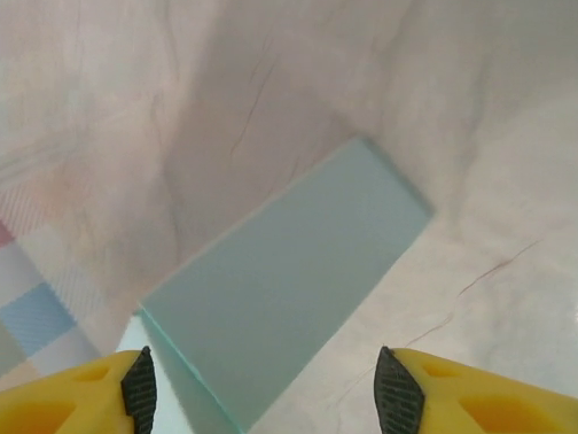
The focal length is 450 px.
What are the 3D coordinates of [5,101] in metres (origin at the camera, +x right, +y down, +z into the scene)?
(-0.263, -0.107, 0.394)

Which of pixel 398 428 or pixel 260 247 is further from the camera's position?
pixel 260 247

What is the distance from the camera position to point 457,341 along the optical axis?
189 mm

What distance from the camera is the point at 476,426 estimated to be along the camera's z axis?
6.4 cm

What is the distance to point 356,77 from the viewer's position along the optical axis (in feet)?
0.515

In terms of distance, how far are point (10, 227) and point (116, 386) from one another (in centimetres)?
68.1

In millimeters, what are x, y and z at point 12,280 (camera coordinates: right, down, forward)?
(-439, 101, 684)

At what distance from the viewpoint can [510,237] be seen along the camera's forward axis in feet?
0.496

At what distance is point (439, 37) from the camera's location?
0.133 metres

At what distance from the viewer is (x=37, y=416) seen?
0.069 m

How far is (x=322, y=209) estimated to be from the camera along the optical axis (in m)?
0.143

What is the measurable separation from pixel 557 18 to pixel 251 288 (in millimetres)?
103

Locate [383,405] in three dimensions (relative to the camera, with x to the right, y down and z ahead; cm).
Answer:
(1.8, 3.7, 9.1)

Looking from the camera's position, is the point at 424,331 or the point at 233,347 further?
the point at 424,331

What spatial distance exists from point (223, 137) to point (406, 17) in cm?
10.9

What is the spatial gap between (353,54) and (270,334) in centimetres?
9.6

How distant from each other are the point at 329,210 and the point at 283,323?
4.0 cm

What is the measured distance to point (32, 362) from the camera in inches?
25.77

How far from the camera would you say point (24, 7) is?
0.283 metres

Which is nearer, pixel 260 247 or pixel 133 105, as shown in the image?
pixel 260 247

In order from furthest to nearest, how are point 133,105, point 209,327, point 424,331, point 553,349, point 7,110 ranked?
point 7,110, point 133,105, point 424,331, point 553,349, point 209,327

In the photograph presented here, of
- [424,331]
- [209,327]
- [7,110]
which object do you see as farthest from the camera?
[7,110]

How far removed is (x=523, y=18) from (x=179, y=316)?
116 millimetres
